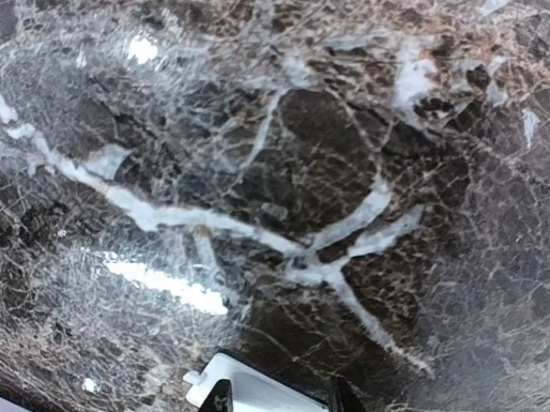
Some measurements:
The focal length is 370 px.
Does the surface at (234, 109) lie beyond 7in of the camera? No
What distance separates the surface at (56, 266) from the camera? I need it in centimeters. I'd estimate 9.6cm.
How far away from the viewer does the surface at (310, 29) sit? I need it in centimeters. Somewhere near 7.1cm.
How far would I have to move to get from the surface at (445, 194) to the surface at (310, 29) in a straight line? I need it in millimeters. That's roughly 47mm.
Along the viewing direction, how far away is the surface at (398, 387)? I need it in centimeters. 9.2cm or so.
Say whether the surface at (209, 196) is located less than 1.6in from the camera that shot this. No
